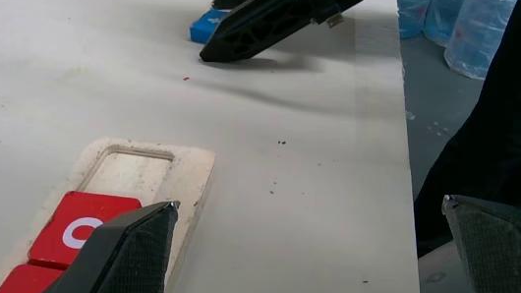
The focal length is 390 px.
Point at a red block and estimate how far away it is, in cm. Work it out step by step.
Position in the image: (82, 210)
Opposite edges: (30, 260), (109, 195)
Size in pixels = √((109 - 30)² + (260 - 195)²) = 102 px
Actual size ≈ 3.4 cm
Depth = focal length × actual size / size in pixels = 390 × 3.4 / 102 = 13.0 cm
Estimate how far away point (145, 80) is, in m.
0.220
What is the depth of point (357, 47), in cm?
25.3
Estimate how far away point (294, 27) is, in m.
0.218
